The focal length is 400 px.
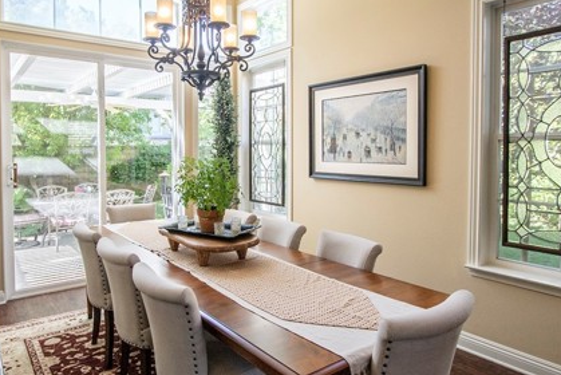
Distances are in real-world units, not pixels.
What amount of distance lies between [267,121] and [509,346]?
11.0 feet

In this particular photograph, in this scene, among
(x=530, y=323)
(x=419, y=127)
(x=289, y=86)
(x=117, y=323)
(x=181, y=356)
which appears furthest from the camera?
(x=289, y=86)

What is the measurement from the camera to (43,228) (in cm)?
421

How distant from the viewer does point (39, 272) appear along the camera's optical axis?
4244 millimetres

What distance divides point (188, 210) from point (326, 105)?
2.39 metres

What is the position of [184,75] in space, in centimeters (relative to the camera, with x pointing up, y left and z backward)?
(78, 67, -274)

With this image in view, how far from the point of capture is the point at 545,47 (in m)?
2.64

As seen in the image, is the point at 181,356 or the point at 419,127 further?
the point at 419,127

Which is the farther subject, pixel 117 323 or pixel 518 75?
pixel 518 75

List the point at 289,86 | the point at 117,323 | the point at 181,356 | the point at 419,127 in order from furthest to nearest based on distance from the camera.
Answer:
the point at 289,86 → the point at 419,127 → the point at 117,323 → the point at 181,356

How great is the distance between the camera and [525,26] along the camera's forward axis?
2.73m

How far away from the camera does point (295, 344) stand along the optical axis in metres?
1.52

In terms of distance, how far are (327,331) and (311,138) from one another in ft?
9.34

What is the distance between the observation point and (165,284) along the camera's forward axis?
166 cm

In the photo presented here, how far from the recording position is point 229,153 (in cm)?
510

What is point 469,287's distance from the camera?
304 centimetres

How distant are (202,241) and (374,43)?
2.35m

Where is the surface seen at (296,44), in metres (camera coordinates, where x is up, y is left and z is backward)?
(1.58, -0.17, -4.39)

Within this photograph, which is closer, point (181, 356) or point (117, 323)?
point (181, 356)

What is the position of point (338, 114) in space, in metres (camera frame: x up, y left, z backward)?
(0.72, -0.55, -3.92)

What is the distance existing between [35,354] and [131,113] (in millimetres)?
2758

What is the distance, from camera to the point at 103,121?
14.6 ft

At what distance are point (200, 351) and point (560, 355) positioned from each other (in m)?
2.30
